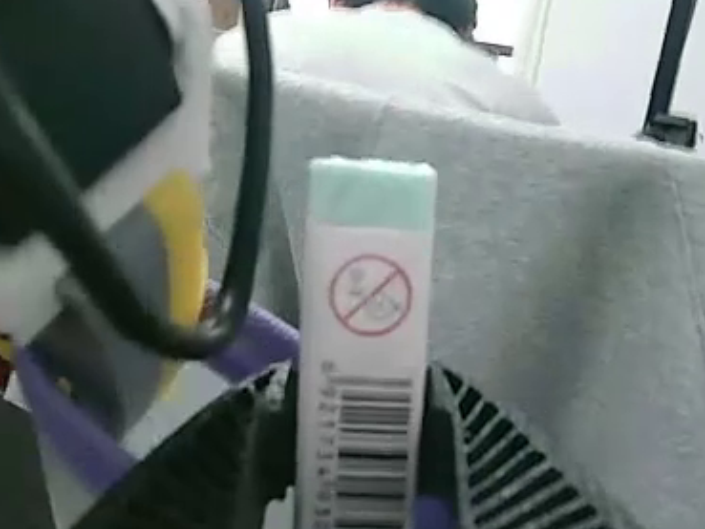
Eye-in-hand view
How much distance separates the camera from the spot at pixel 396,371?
roughly 11.7 cm

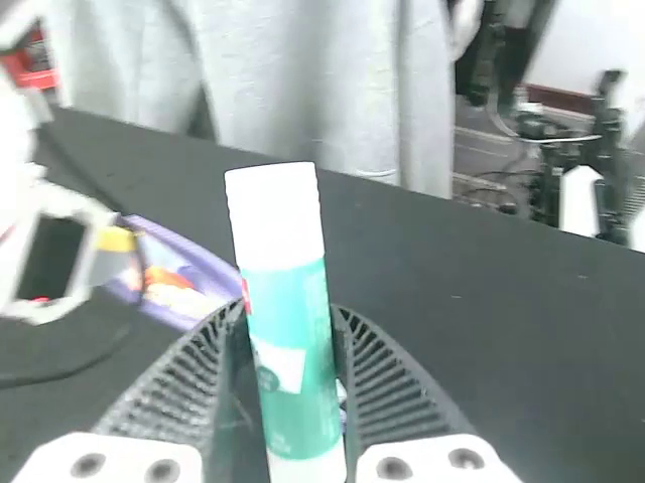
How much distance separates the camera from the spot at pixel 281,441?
roughly 12.5 cm

